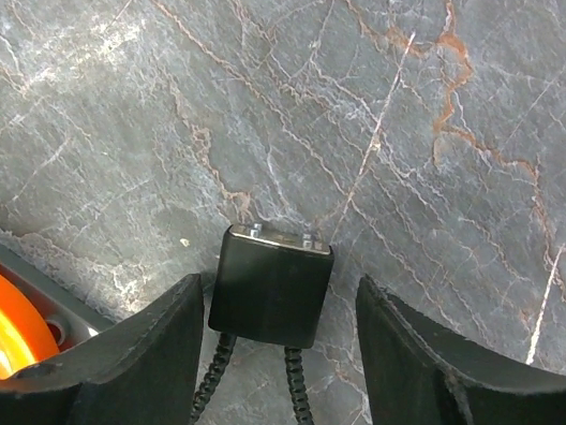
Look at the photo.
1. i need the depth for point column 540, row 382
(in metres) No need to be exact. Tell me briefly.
That's 0.06 metres.
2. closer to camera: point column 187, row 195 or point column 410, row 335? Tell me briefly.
Point column 410, row 335, by the look of it.
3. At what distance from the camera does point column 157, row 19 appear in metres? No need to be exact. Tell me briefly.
0.14 metres.
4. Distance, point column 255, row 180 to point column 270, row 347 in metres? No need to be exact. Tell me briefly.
I'd say 0.06 metres.
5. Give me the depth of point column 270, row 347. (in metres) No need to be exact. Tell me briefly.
0.16 metres.
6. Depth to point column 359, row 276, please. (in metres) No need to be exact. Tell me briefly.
I'd estimate 0.16 metres.
